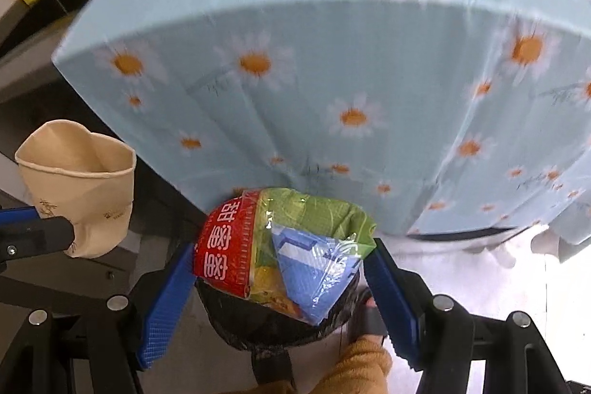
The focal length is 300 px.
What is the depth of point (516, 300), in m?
0.693
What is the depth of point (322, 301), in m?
0.097
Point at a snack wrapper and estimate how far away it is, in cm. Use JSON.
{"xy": [288, 250], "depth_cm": 10.1}
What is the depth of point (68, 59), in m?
0.195
